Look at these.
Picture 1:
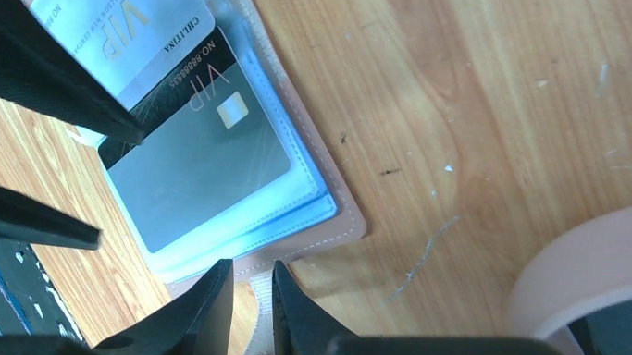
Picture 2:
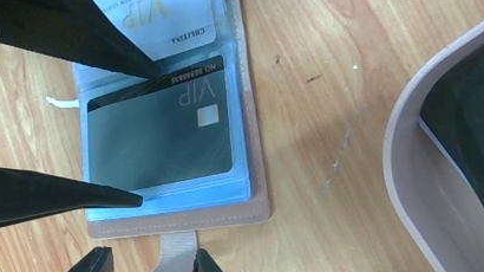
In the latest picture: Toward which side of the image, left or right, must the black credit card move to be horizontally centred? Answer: right
